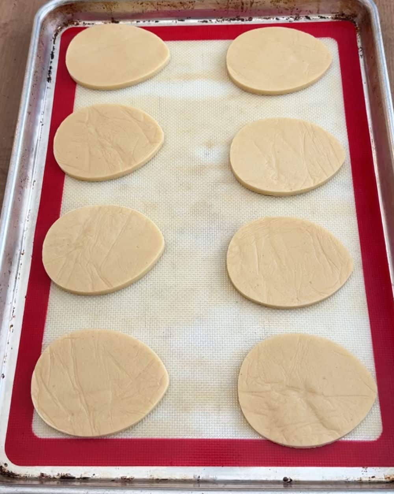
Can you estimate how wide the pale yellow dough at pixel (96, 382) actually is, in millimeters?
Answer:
79 mm wide.
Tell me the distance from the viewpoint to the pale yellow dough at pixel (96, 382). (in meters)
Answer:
Maybe 0.498 m.
